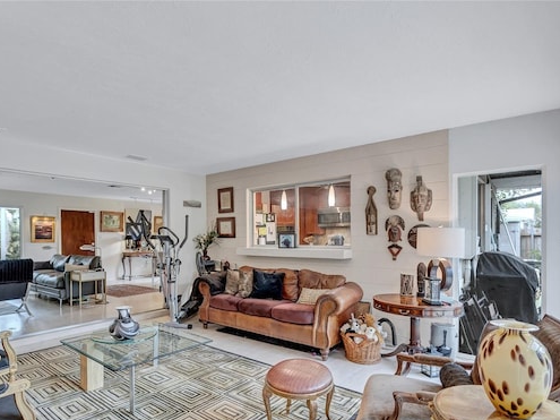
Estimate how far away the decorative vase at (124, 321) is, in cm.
313.9
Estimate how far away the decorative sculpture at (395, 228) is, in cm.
420.5
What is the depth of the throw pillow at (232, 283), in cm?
516.4
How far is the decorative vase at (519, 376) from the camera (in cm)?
122.9
